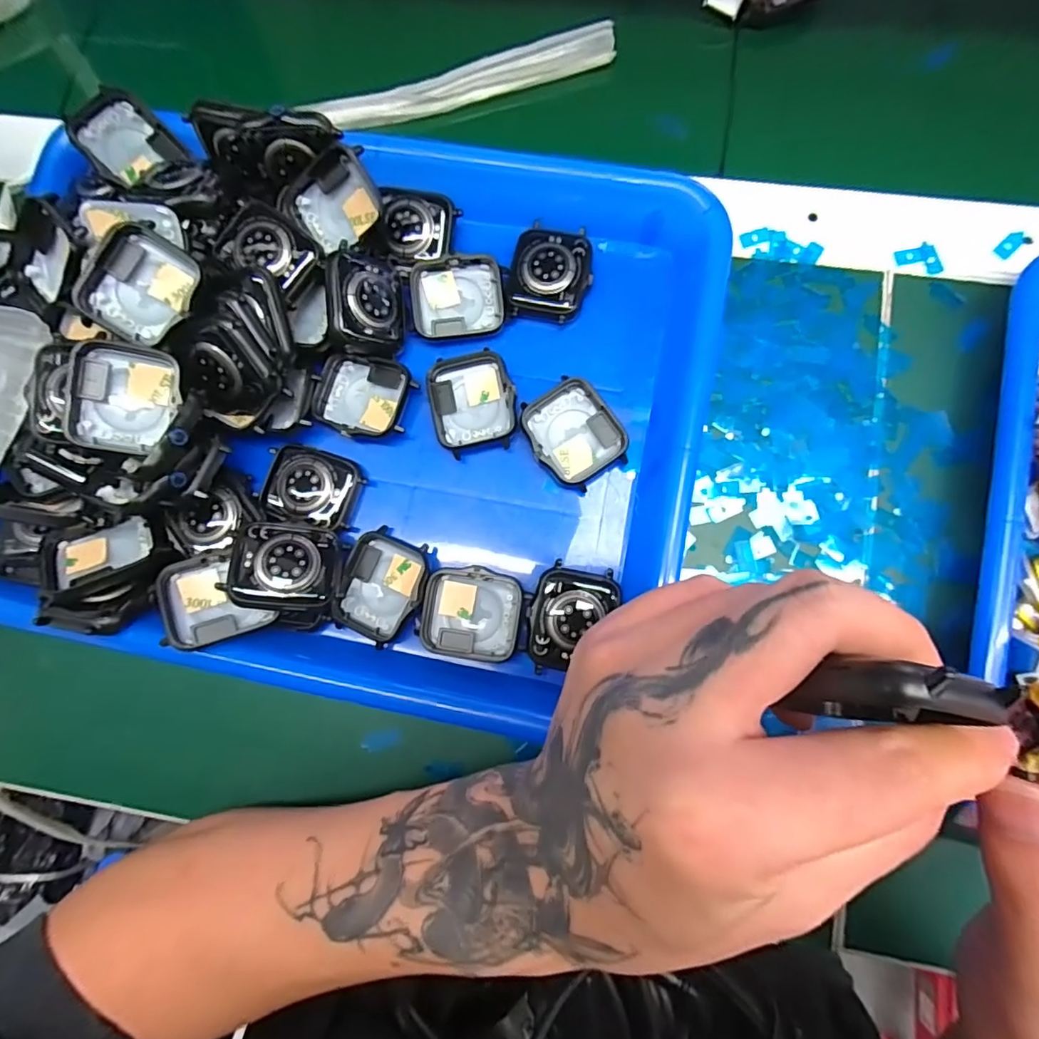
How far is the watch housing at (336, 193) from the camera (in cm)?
24.1
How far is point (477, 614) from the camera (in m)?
0.23
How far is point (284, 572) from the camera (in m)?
0.22
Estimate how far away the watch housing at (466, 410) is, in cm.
24.7
